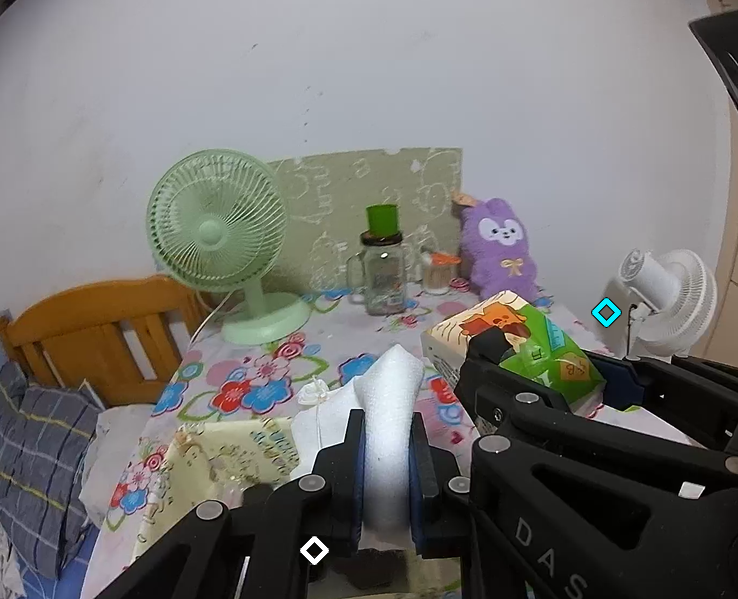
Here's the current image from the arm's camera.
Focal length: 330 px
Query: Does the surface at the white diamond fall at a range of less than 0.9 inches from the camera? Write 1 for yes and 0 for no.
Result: 0
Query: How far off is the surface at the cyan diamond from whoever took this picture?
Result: About 31.1 inches
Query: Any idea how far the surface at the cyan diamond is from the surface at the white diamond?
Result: About 40.0 inches
